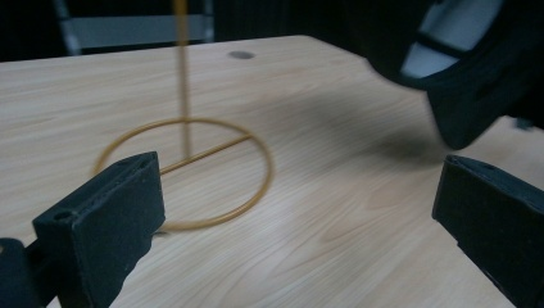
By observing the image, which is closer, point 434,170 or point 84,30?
point 434,170

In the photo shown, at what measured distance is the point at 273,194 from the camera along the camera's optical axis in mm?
246

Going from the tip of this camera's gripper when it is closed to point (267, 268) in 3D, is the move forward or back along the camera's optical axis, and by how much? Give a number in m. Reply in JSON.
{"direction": "forward", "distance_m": 0.075}

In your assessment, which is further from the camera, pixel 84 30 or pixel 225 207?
pixel 84 30

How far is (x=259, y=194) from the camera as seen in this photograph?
0.787ft

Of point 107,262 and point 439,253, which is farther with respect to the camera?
point 439,253

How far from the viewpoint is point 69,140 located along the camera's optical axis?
0.276 m

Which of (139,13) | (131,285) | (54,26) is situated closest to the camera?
(131,285)

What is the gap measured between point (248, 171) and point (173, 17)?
1.696 metres

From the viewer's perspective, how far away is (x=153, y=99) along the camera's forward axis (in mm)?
362

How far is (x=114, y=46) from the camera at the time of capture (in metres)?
1.549

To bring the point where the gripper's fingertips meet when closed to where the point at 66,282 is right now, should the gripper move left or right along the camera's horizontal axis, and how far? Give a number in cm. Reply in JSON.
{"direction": "left", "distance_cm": 5.1}

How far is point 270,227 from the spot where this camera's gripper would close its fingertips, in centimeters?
11.4

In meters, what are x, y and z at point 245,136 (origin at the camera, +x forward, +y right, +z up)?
(0.310, -0.029, 0.020)

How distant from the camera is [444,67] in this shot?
23.9cm

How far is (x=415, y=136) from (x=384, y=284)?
0.755 ft

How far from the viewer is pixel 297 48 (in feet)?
2.060

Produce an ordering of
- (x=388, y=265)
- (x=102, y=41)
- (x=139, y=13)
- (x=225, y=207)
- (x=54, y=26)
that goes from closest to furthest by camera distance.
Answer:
(x=388, y=265) → (x=225, y=207) → (x=54, y=26) → (x=102, y=41) → (x=139, y=13)

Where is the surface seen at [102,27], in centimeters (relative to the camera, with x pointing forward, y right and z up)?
(145.8, -89.9, 67.0)

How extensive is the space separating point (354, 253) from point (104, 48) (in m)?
1.773

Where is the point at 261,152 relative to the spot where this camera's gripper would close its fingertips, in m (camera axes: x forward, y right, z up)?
(0.180, -0.021, 0.010)

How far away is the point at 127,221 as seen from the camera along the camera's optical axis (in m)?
0.071

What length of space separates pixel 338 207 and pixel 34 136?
0.302m

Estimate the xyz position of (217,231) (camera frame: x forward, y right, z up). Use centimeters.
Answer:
(20.8, -4.1, -5.8)

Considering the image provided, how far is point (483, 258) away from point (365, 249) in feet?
0.471

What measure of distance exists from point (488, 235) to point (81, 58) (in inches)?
21.65

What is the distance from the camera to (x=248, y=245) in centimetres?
20.1
